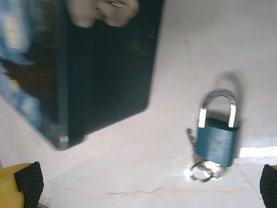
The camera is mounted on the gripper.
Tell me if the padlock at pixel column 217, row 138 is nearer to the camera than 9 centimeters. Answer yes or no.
No

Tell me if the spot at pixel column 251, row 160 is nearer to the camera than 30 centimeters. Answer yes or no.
Yes

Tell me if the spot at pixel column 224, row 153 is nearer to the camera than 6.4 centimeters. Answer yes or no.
No

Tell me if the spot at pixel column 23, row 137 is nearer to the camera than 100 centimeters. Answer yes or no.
Yes

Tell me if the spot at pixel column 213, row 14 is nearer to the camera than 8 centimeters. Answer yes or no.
No

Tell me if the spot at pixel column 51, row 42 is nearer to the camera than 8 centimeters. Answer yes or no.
No

